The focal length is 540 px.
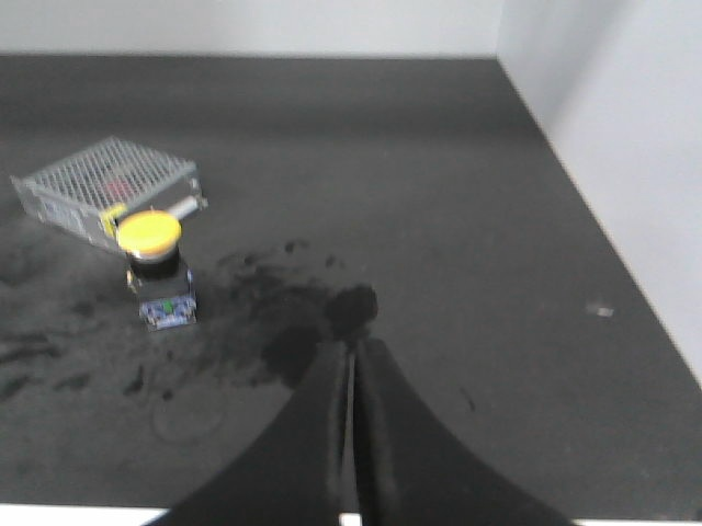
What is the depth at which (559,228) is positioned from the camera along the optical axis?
47.7 centimetres

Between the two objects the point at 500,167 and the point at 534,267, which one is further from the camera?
the point at 500,167

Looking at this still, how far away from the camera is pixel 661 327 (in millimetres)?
381

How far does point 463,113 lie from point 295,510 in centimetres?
66.2

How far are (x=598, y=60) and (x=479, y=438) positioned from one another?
0.37 meters

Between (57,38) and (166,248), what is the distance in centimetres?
70.5

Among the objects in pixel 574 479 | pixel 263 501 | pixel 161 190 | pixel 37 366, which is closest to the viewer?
pixel 263 501

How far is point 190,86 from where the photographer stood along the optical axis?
751mm

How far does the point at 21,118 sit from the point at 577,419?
68.3cm

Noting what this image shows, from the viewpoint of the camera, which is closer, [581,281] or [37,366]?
[37,366]

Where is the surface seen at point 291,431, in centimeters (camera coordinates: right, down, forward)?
(-0.9, 2.7, 8.1)

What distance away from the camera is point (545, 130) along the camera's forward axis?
626 millimetres

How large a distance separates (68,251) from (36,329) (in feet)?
0.29

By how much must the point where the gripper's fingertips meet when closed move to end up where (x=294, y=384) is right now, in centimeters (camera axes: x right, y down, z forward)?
(-3.6, 5.8, 22.3)

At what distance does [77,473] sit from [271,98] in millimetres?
529

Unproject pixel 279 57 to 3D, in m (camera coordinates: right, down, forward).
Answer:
(-0.112, -0.295, 0.851)

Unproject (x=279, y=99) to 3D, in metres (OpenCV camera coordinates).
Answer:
(-0.094, -0.193, 0.715)

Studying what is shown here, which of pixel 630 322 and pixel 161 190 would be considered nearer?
pixel 630 322

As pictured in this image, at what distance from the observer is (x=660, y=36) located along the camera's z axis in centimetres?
39.9

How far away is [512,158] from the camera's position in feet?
1.91

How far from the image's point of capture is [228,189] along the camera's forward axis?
531mm

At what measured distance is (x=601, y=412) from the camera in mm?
327

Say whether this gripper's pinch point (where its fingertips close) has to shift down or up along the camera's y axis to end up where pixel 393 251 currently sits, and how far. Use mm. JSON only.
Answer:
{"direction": "up", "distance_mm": 25}

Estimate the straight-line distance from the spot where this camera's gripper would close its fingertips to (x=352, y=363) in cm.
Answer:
0.4

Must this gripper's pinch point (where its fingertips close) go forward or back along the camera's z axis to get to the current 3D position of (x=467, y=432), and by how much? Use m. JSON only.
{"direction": "forward", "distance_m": 0.195}

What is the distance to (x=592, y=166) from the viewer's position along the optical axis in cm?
50.2

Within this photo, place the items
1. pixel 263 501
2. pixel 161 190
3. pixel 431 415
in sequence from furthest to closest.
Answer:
pixel 161 190, pixel 431 415, pixel 263 501
